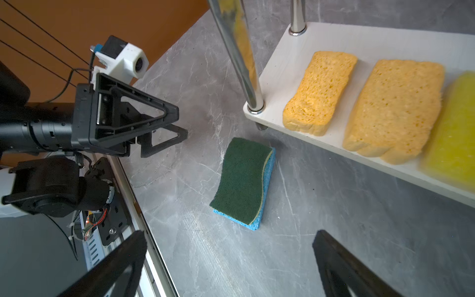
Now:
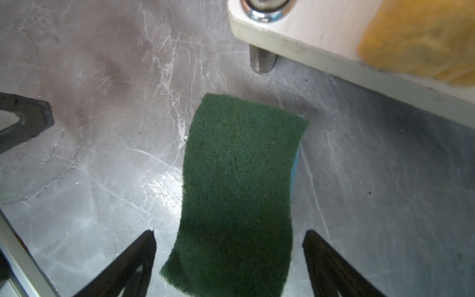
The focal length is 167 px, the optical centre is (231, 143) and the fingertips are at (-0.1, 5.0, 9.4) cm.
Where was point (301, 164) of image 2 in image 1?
[278, 173]
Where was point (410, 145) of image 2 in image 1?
[334, 166]
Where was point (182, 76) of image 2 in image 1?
[225, 131]
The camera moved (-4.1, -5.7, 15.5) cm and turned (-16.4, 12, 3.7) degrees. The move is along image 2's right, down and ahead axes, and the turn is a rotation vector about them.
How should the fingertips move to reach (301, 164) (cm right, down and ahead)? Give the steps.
Match in image 1: (278, 173)
Lens distortion: small
With the camera's turn undone = (278, 173) rotated by (16.4, -12, -3.7) degrees = (242, 123)
Disparity in x = 242 − 301 = -59 px
Pixels from centre = 242 − 231 = 11 px
Depth = (focal length × move right − pixels from centre × move ahead) ÷ disparity = (167 × (-4.1) − 11 × 15.5) ÷ (-59) = (-684.7 − 170.5) ÷ (-59) = -855.2 ÷ (-59) = 14.5 cm
Right of the camera = (x − centre x) × depth ÷ focal length = (301 − 231) × 14.5 ÷ 167 = 6.1 cm
Down from the camera = (y − centre y) × depth ÷ focal length = (164 − 143) × 14.5 ÷ 167 = 1.8 cm
Offset = (right, down, depth) − fingertips = (6.1, 1.8, 14.5) − (-0.1, 5.0, 9.4) = (6.2, -3.2, 5.1) cm
Would the fingertips close on that exact spot? no
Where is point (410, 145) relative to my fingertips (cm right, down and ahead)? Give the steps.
Match in image 1: (334, 166)
Lens distortion: small
With the camera's turn undone = (334, 166) rotated by (16.4, -12, -3.7) degrees = (291, 113)
Disparity in x = 291 − 410 = -119 px
Pixels from centre = 291 − 231 = 60 px
Depth = (focal length × move right − pixels from centre × move ahead) ÷ disparity = (167 × (-4.1) − 60 × 15.5) ÷ (-119) = (-684.7 − 930) ÷ (-119) = -1614.7 ÷ (-119) = 13.6 cm
Right of the camera = (x − centre x) × depth ÷ focal length = (410 − 231) × 13.6 ÷ 167 = 14.6 cm
Down from the camera = (y − centre y) × depth ÷ focal length = (145 − 143) × 13.6 ÷ 167 = 0.2 cm
Offset = (right, down, depth) − fingertips = (14.6, 0.2, 13.6) − (-0.1, 5.0, 9.4) = (14.7, -4.8, 4.2) cm
Would the fingertips close on that exact spot? no
